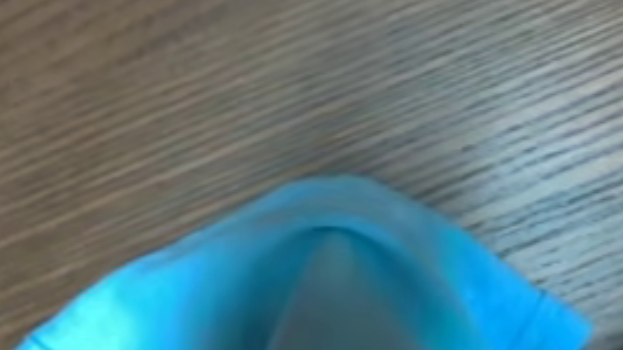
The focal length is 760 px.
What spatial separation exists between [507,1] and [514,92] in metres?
0.03

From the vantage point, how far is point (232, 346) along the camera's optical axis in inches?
7.99

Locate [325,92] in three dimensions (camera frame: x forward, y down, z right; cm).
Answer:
(21.7, -2.3, 0.5)

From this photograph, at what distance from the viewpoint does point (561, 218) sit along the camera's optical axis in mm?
203

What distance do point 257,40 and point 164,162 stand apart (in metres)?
0.04

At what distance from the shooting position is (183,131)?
0.732 ft

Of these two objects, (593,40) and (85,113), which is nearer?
(593,40)

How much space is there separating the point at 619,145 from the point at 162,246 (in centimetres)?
13.2

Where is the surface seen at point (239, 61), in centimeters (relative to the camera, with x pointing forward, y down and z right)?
(22.2, -3.2, -2.0)

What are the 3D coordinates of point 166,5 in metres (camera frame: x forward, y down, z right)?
(0.228, -0.049, -0.041)

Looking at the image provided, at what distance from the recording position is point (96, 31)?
230 millimetres

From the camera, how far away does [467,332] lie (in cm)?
19.6

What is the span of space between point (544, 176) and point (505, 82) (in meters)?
0.03

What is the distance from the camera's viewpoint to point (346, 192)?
0.21 metres

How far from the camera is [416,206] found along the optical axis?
0.685 ft

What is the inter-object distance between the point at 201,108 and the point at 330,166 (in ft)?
0.14

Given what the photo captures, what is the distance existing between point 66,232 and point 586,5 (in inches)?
6.37

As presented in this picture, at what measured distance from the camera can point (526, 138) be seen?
0.679 ft

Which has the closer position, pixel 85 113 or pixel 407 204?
pixel 407 204

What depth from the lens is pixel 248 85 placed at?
221 millimetres
